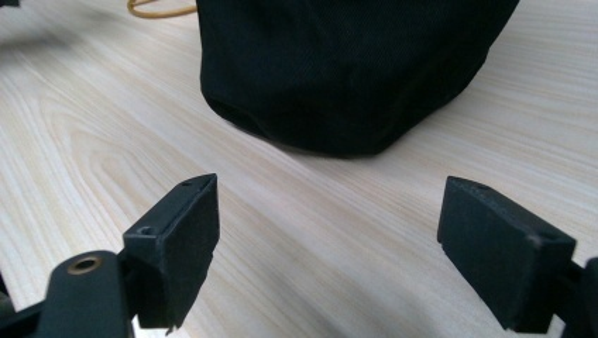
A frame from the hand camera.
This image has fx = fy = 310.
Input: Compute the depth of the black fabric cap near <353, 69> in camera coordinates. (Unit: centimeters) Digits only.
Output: 13.0
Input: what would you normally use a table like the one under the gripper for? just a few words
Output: putting things on
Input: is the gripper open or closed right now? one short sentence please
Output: the gripper is open.
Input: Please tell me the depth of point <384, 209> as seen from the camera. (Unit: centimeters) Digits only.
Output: 14.7
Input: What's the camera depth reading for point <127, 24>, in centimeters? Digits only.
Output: 35.4
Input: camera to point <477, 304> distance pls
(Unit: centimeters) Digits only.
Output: 11.5
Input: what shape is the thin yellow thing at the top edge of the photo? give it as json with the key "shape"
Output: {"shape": "curved"}
